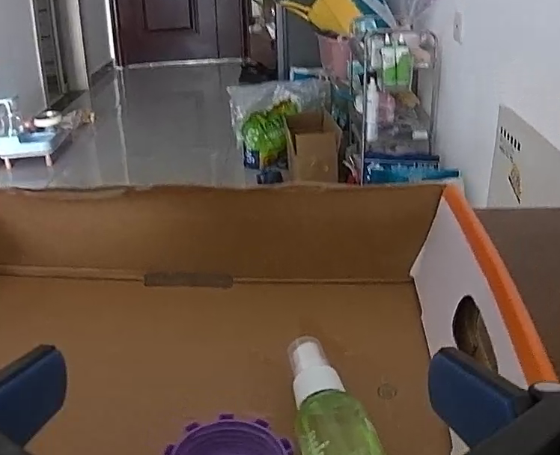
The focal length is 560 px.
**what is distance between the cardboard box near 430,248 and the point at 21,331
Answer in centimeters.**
My estimate is 25.4 cm.

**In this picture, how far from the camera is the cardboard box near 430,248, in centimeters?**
Depth: 32.7 cm.

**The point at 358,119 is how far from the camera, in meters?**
The point at 358,119 sits about 1.997 m away.

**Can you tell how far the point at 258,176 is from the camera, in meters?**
It's about 2.424 m away.

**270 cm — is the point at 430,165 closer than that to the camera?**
yep

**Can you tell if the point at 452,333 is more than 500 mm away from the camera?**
nope

